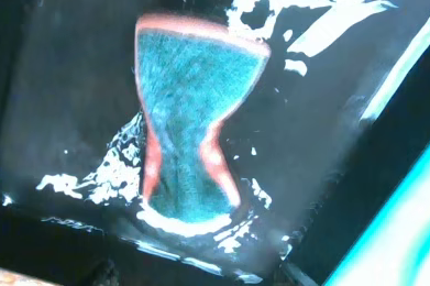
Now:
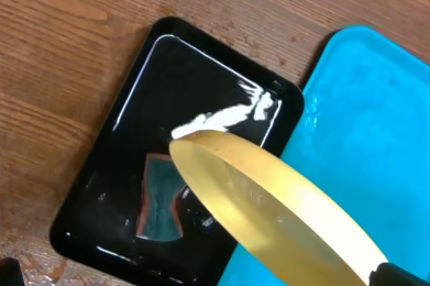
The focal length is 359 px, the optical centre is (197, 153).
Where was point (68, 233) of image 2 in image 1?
[10, 199]
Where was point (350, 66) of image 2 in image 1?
out of view
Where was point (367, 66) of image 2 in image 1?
out of view
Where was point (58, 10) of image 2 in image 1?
out of view
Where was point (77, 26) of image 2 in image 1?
out of view
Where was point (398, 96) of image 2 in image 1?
out of view
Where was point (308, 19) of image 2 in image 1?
out of view
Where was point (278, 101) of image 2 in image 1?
out of view
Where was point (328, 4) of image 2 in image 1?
out of view
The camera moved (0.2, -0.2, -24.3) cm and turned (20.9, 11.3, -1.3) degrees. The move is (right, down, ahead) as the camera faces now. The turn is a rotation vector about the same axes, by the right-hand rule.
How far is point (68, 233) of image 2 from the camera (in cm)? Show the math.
Match in image 1: (10, 199)
Lens distortion: small
With the camera's turn undone = (10, 199) rotated by (-20.9, -11.3, 1.3) degrees = (-131, 359)
Disparity in x = -131 - 68 = -199 px
Pixels from centre = -131 - 197 = -328 px
Depth = (focal length * move right - pixels from centre * move ahead) / disparity = (359 * 0.2 - (-328) * (-24.3)) / (-199) = (71.8 - 7970.4) / (-199) = -7898.6 / (-199) = 39.7 cm
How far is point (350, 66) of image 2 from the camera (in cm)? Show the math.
Match in image 1: out of view, so can't triangulate
Estimated depth ~ 44.1 cm
